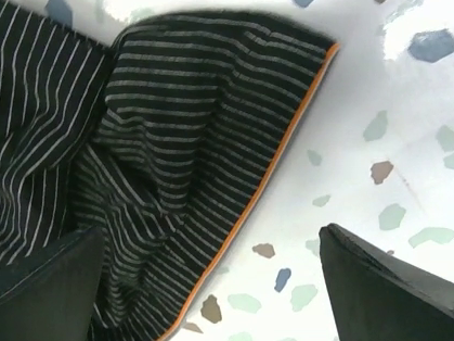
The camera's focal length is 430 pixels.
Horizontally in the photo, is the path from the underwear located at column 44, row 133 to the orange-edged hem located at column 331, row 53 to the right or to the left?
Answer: right
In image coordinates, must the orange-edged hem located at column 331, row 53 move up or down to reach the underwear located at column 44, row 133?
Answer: down
